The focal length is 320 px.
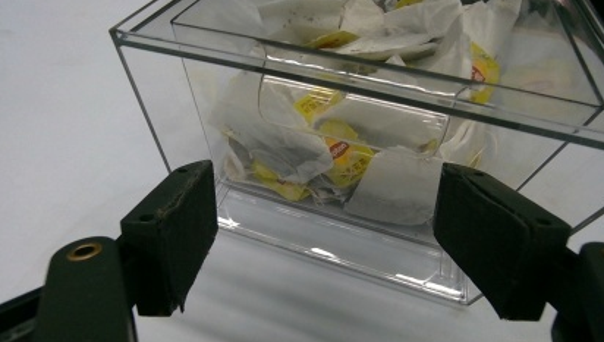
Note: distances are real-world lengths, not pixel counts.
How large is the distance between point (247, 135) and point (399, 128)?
71 mm

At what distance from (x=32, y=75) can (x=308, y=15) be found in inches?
10.16

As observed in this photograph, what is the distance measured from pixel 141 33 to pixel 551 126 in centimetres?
12.1

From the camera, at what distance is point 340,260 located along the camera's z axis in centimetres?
17.1

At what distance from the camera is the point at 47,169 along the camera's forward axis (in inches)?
8.11

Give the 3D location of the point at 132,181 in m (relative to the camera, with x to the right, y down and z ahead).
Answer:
(-0.107, 0.007, 0.200)

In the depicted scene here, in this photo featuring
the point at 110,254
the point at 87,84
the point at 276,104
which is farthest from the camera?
the point at 87,84

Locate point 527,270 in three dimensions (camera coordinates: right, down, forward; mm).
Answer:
(48, 21, 68)

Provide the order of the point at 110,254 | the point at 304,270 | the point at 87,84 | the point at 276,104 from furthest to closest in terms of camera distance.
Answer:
the point at 87,84 > the point at 304,270 > the point at 276,104 > the point at 110,254

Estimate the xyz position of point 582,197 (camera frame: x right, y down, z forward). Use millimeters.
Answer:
(83, 8, 94)

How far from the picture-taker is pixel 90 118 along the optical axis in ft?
0.773

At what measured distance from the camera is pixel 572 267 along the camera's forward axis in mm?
64

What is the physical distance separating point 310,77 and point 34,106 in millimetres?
263

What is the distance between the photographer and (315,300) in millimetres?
159

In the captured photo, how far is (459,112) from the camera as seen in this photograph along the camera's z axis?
8.0cm

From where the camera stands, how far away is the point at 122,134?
0.227m

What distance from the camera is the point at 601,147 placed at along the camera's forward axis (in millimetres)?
76

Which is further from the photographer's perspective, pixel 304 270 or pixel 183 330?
pixel 304 270

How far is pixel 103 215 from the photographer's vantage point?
0.185 m

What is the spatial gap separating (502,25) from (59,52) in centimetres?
35.8

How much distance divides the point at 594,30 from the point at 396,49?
68 mm

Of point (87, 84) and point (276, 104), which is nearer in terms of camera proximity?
point (276, 104)

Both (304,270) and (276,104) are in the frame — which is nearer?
(276,104)
